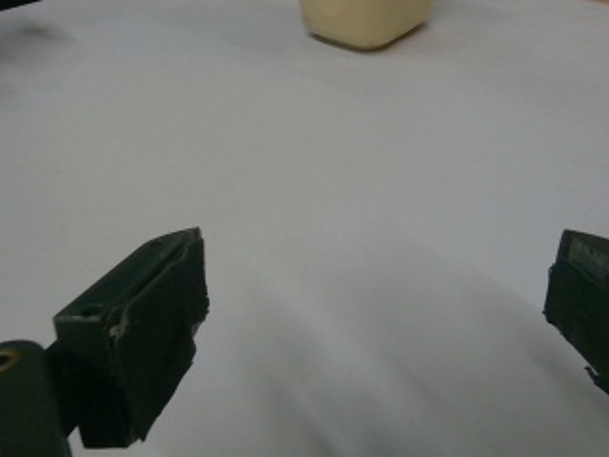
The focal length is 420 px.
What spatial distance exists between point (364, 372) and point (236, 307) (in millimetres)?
54

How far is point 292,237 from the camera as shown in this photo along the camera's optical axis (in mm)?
180

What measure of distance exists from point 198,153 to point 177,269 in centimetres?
16.5

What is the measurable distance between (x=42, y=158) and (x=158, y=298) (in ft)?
0.734

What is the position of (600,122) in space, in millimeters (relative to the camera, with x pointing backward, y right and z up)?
(-207, 157, 56)

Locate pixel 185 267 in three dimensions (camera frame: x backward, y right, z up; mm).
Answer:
(-83, -23, -8)

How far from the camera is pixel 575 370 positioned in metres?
0.123

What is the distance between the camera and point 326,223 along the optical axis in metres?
0.183

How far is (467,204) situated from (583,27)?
0.218 metres

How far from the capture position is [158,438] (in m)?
0.129

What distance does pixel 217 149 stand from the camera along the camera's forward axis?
0.235 m

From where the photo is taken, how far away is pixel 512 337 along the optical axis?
133mm

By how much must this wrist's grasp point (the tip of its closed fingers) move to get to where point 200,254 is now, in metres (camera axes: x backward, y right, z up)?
(0.022, -0.039, 0.001)

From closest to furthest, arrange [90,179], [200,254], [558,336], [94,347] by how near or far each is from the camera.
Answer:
1. [94,347]
2. [200,254]
3. [558,336]
4. [90,179]

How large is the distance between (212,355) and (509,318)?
10.4 cm

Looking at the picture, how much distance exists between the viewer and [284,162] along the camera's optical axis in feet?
0.714

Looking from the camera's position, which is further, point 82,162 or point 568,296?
point 82,162

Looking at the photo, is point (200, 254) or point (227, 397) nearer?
point (200, 254)

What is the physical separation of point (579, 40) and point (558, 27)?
0.083 ft

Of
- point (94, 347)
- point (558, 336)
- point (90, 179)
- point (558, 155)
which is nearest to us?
point (94, 347)

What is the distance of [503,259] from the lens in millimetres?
156

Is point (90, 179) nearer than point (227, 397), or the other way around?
point (227, 397)

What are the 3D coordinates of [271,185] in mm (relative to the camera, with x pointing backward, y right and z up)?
(-207, -16, 21)

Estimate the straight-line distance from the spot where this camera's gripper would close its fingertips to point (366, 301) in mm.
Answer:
46

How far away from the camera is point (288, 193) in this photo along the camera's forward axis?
200 mm

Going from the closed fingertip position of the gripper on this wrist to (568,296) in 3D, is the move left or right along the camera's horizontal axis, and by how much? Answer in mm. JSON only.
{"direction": "right", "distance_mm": 38}

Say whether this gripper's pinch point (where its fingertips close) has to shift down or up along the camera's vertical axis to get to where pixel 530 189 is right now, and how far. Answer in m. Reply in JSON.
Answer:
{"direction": "up", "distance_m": 0.024}
